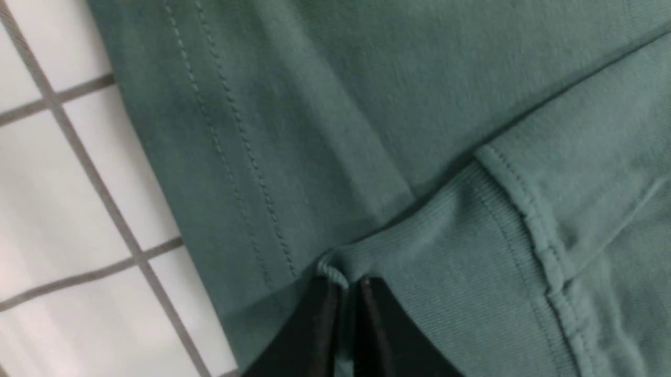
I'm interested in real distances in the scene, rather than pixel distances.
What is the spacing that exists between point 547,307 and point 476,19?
0.07m

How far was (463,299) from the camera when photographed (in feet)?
0.39

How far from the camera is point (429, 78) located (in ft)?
0.36

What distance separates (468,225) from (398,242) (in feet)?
0.06

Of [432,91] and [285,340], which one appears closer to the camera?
[285,340]

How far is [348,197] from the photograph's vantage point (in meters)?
0.11

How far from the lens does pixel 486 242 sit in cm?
11.6

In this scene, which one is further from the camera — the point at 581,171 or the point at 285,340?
the point at 581,171

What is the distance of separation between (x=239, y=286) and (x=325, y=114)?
47 millimetres

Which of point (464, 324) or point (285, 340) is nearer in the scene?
point (285, 340)

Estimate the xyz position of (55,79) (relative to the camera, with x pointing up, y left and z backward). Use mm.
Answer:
(24, 60, -101)

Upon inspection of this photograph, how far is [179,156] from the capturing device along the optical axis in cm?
10.8

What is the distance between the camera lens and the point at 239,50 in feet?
0.34

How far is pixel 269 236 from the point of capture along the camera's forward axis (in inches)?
4.52

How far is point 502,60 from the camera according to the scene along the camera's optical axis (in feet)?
0.36

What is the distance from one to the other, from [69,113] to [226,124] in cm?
3.3

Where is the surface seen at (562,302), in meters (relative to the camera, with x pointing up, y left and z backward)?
(-0.028, -0.057, -0.121)

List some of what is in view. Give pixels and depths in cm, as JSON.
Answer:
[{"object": "ribbed cuff", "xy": [445, 246], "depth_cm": 11.7}]
